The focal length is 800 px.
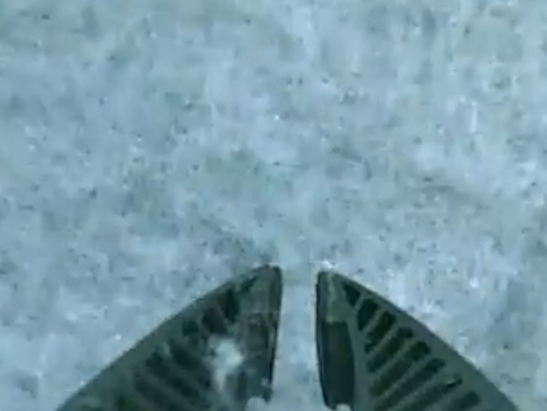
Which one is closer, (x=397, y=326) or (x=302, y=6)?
(x=397, y=326)

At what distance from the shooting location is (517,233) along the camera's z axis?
134 mm

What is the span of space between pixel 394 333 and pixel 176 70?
0.060m

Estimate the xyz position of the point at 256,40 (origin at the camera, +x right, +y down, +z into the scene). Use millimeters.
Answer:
(-3, -29, 138)

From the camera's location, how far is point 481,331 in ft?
0.437

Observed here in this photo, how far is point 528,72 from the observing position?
0.444 feet

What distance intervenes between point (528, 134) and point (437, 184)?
18 millimetres

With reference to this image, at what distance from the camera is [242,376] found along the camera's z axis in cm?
10.7

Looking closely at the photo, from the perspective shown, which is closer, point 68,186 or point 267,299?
point 267,299

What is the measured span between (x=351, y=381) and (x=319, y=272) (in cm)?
3.1

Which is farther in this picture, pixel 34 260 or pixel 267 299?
pixel 34 260

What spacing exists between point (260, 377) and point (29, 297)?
4.7cm

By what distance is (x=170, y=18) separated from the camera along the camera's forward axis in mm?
139

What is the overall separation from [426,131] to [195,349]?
55 mm

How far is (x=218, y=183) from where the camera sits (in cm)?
13.7

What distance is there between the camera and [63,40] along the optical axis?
0.140 meters

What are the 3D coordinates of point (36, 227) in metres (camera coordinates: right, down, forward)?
(-0.039, 0.003, 0.139)

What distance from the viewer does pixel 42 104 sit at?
5.51 inches

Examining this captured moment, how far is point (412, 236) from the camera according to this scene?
135mm

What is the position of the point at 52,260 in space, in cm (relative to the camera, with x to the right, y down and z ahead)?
(-3.6, 0.9, 13.8)
